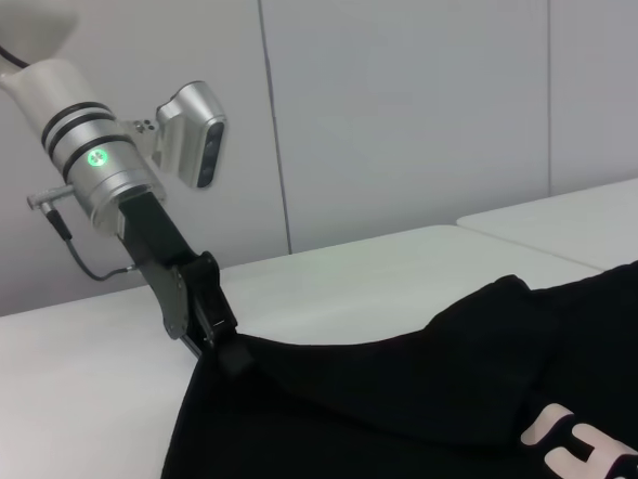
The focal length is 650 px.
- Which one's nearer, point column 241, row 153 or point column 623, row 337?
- Of point column 241, row 153 and point column 623, row 337, nearest the camera position is point column 623, row 337.
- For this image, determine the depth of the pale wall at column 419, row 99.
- In this image, the depth of the pale wall at column 419, row 99 is roughly 0.883 metres.
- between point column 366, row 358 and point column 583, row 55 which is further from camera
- From the camera's viewpoint, the farther of point column 366, row 358 and point column 583, row 55 is point column 583, row 55.
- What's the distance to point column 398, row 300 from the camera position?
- The distance between the lens and point column 398, row 300 is 0.613 metres.
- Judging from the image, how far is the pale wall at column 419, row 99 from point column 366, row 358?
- The pale wall at column 419, row 99 and point column 366, row 358 sit about 0.501 metres from each other.
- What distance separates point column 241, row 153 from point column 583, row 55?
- Point column 241, row 153 and point column 583, row 55 are 0.516 metres apart.
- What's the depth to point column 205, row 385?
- The camera sees point column 205, row 385 at a depth of 0.448 metres.
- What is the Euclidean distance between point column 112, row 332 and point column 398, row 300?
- The distance of point column 112, row 332 from point column 398, row 300 is about 0.270 metres.
